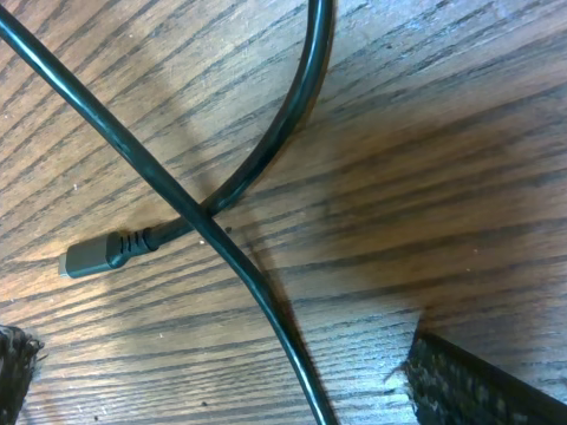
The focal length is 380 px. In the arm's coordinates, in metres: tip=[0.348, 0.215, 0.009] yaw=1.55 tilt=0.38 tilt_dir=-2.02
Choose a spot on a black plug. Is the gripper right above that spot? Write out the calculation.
Black plug: at (100, 254)
Going straight down, the gripper lands at: (249, 313)
Error right in the image: about -0.044 m
Error up in the image: about 0.015 m
Image right, in the arm's axes = (cos(yaw), sin(yaw)) = (cos(1.55), sin(1.55)) = (0.021, 1.000)
Image up, in the arm's axes = (-sin(yaw), cos(yaw)) = (-1.000, 0.021)
Move = error right * image right + error up * image up = -0.044 * (0.021, 1.000) + 0.015 * (-1.000, 0.021) = (-0.016, -0.044) m
Target = tip + move = (0.348, 0.215) + (-0.016, -0.044) = (0.332, 0.171) m
Distance to move = sqrt((-0.016)^2 + (-0.044)^2) = 0.047 m
Lined up (within 0.02 m)? 0.047 >= 0.02, so no
